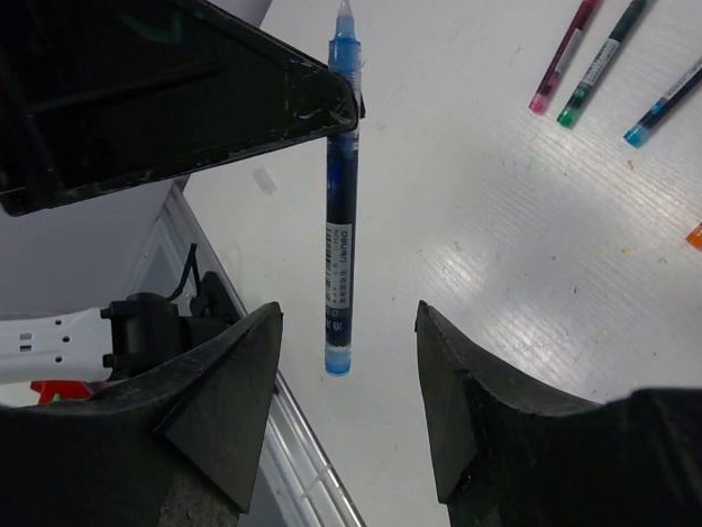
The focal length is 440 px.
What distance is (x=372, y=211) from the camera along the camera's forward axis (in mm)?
420

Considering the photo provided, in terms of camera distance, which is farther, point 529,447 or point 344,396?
point 344,396

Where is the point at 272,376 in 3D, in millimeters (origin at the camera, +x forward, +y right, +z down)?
(139, -25, 35)

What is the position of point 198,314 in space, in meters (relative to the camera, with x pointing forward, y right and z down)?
(0.587, -0.202, 0.067)

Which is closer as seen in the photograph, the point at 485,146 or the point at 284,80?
the point at 284,80

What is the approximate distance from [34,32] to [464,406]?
135 mm

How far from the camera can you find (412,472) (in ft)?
1.190

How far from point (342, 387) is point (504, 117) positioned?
11.01 inches

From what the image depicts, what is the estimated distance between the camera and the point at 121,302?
1.461 feet

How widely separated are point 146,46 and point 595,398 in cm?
30.0

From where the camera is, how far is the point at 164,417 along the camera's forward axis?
0.065 meters

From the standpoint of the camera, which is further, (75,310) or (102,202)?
(75,310)

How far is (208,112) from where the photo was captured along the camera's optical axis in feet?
0.403

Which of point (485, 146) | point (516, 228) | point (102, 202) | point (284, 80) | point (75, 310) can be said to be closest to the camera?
point (284, 80)

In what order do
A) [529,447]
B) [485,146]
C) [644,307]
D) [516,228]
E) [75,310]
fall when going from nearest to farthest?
[529,447] → [644,307] → [516,228] → [485,146] → [75,310]

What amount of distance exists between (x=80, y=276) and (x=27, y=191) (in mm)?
712

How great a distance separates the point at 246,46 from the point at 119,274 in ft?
2.474

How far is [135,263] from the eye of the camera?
2.528 ft

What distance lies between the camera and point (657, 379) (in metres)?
0.254

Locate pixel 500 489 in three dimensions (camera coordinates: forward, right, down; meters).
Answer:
(0.064, 0.022, 0.033)

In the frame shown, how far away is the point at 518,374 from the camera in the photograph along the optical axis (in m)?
0.089

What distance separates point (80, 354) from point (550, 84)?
457mm

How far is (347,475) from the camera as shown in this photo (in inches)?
16.18
